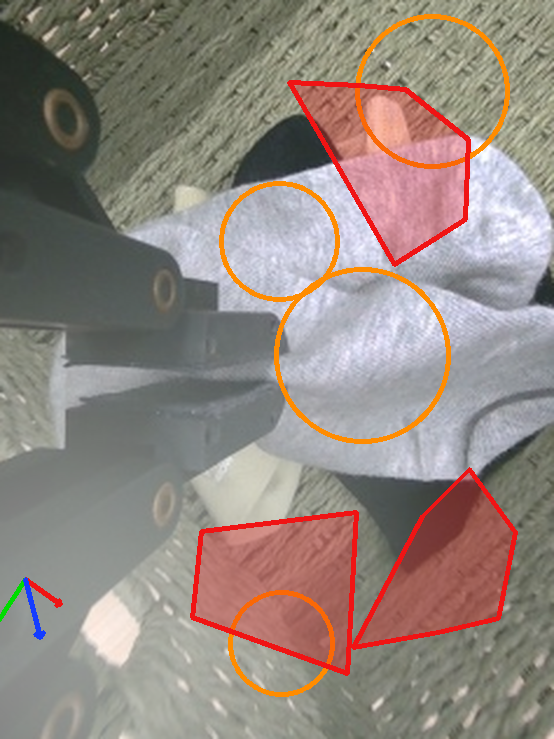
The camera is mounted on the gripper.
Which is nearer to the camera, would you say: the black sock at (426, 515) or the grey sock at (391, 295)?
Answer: Looking at the black sock at (426, 515) and the grey sock at (391, 295), the camera sits closer to the grey sock.
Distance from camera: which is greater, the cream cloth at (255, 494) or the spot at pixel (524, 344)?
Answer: Between the cream cloth at (255, 494) and the spot at pixel (524, 344), the more distant from the lens is the cream cloth at (255, 494).
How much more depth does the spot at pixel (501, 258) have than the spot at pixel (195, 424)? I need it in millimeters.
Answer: How much farther the spot at pixel (501, 258) is than the spot at pixel (195, 424) from the camera: 51 mm.
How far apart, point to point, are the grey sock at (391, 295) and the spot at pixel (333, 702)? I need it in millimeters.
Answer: Going straight from the grey sock at (391, 295) to the spot at pixel (333, 702) covers 138 mm.
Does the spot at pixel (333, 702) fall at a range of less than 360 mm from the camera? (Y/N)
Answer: Y
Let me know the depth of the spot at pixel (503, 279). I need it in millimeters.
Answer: In camera coordinates, the spot at pixel (503, 279) has a depth of 129 mm.
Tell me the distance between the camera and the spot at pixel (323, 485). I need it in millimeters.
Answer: The spot at pixel (323, 485) lies at roughly 202 mm from the camera.
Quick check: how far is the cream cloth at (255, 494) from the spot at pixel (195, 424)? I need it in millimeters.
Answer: The actual distance between the cream cloth at (255, 494) and the spot at pixel (195, 424) is close to 114 mm.
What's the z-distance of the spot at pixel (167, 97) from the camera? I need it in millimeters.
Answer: The image puts the spot at pixel (167, 97) at a depth of 205 mm.
